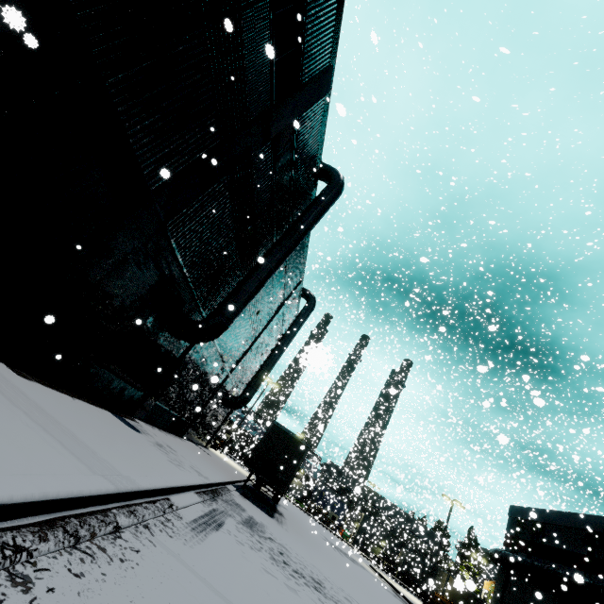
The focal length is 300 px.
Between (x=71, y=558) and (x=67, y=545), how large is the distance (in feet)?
0.39

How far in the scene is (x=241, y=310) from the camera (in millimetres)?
12742

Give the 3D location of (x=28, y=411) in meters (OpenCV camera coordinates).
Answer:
(-4.42, 1.78, 4.89)

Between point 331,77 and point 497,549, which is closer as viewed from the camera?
point 331,77

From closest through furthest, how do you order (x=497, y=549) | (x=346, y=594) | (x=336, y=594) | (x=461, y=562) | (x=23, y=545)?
(x=23, y=545) → (x=336, y=594) → (x=346, y=594) → (x=497, y=549) → (x=461, y=562)

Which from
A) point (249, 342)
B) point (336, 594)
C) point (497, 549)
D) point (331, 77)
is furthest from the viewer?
point (497, 549)

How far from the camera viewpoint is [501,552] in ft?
80.8

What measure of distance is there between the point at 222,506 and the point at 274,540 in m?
2.42

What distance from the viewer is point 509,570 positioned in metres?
24.4

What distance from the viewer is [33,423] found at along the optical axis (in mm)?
4539

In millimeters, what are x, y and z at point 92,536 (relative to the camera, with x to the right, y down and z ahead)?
(-2342, 2627, 3383)

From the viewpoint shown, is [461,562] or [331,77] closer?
[331,77]

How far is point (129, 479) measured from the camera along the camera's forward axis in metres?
4.98

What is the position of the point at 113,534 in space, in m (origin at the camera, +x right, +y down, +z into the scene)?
(-2.39, 2.95, 3.83)

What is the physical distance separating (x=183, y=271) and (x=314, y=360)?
1055 cm

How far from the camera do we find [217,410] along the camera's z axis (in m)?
24.3

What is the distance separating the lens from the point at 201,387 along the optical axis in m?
18.6

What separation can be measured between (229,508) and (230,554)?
16.4 feet

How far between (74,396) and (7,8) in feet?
28.0

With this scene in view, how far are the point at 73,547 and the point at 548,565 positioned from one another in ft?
99.1

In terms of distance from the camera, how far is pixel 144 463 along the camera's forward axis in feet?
22.4

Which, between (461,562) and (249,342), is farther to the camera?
(461,562)

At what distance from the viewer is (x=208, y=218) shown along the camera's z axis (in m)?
10.8
